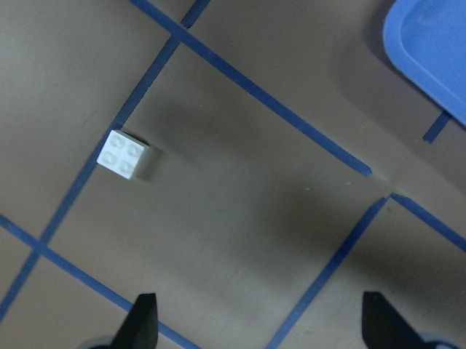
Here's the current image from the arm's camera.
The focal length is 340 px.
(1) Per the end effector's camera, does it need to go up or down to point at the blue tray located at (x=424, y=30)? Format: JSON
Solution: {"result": "up"}
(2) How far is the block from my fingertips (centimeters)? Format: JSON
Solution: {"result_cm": 19.4}
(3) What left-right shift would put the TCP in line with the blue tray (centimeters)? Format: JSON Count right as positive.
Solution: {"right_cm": 15.6}
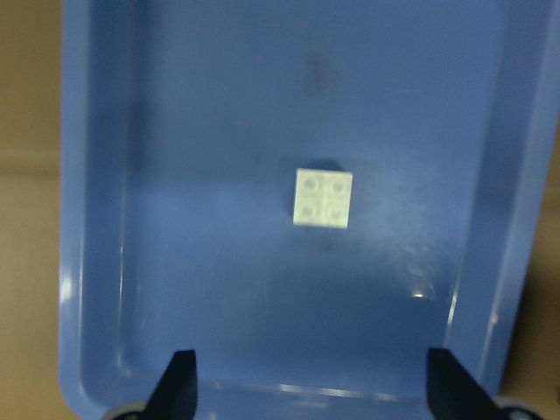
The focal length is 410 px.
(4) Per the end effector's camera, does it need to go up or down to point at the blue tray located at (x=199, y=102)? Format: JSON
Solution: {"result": "up"}
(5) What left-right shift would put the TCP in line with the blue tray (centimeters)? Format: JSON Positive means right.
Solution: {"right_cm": -6.0}
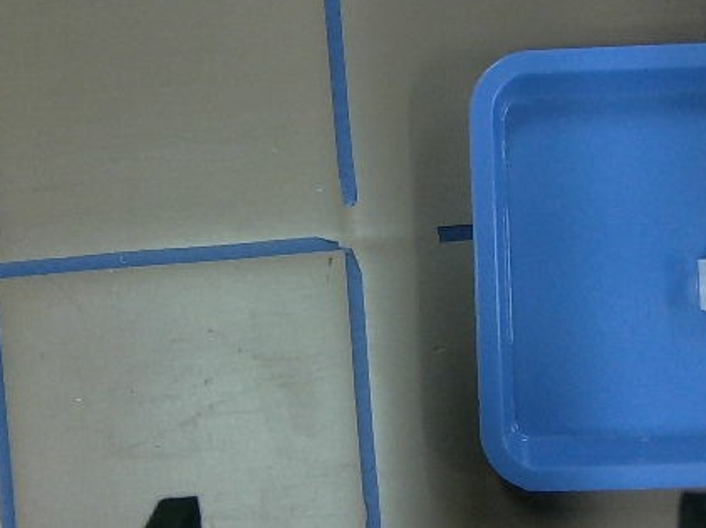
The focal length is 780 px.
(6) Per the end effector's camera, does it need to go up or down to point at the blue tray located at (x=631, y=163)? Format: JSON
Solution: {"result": "up"}
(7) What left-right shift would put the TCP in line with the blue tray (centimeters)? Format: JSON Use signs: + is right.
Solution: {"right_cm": 14.3}
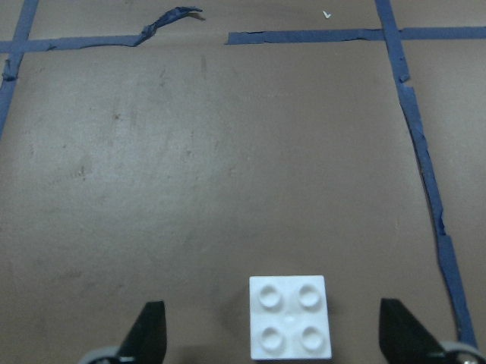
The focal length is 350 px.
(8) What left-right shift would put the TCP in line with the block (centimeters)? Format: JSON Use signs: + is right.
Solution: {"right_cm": 0.7}
